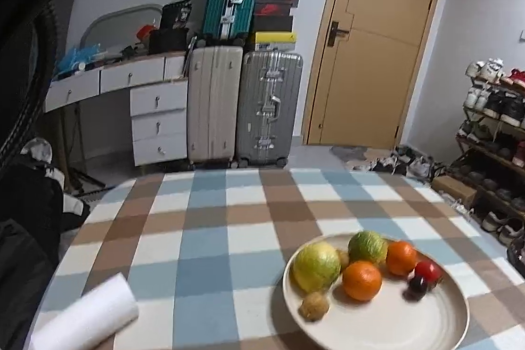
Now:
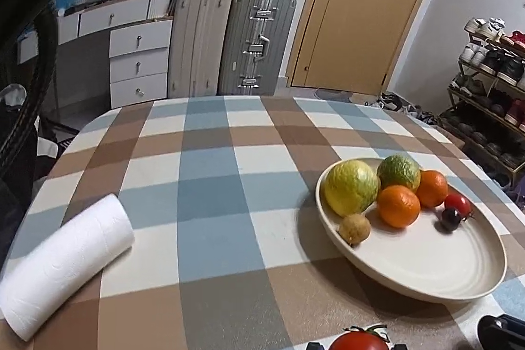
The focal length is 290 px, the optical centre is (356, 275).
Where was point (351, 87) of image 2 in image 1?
[366, 143]
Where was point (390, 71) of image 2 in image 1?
[401, 123]
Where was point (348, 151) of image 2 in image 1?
[331, 225]
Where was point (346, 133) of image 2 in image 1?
[333, 205]
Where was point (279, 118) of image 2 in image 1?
[272, 194]
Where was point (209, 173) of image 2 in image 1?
[203, 253]
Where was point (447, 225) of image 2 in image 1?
[413, 293]
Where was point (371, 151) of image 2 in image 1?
[354, 223]
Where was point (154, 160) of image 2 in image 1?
[160, 238]
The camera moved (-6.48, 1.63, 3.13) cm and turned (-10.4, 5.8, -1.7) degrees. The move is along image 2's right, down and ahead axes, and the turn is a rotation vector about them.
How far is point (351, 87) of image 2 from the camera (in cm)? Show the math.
Same point in image 1: (366, 143)
Lens distortion: too large to triangulate
Depth ≈ 213.3 cm
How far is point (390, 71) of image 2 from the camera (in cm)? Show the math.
Same point in image 1: (401, 123)
Lens distortion: too large to triangulate
Depth ≈ 211.4 cm
